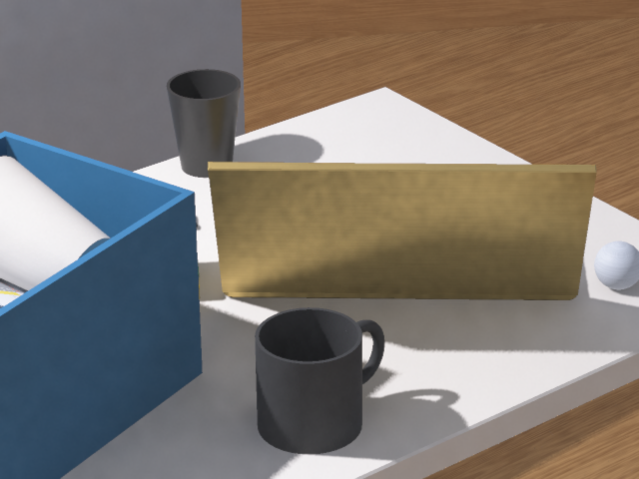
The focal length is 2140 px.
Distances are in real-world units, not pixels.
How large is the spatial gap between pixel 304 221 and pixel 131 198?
5.86 inches

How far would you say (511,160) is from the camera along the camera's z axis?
211.6 cm

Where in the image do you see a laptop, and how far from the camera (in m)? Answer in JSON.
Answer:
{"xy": [401, 230], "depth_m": 1.788}

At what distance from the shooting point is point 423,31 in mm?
4662

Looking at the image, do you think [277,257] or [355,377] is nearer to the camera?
[355,377]

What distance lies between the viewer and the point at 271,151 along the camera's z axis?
2.14 m

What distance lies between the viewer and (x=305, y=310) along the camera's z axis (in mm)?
1704

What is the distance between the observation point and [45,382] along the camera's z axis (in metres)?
1.60

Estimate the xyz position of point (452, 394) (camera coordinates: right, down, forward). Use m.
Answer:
(0.109, 0.127, 1.747)

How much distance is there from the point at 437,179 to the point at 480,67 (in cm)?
280.1

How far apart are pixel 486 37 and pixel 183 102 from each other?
2653 millimetres

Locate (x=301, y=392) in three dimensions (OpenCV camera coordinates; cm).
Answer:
(-1.4, 11.8, 164.6)

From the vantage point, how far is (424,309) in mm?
1865

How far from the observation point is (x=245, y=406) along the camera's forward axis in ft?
5.69

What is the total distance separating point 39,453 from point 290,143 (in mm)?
623

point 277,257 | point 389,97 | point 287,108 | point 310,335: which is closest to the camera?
point 310,335

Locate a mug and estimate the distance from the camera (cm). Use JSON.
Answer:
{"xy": [313, 389], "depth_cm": 164.5}

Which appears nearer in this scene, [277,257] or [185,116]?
[277,257]

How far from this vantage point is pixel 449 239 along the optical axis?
1.80 meters
